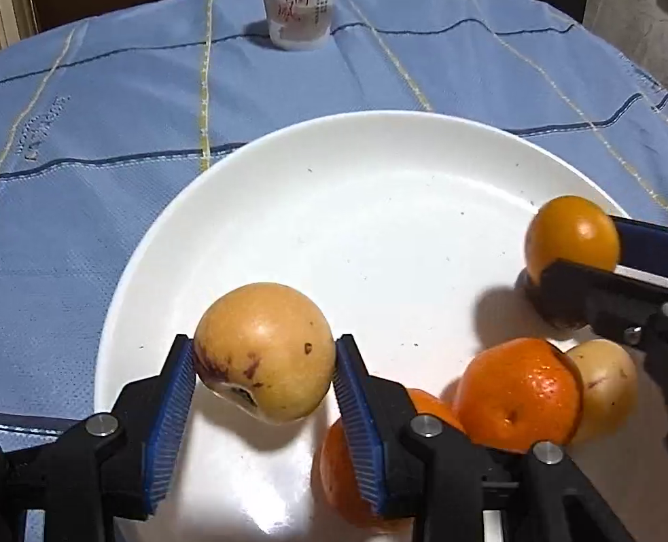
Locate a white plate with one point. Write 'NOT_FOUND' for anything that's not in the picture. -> (337,203)
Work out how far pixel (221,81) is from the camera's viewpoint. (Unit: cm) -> 28.2
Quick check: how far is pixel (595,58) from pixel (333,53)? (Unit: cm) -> 31.2
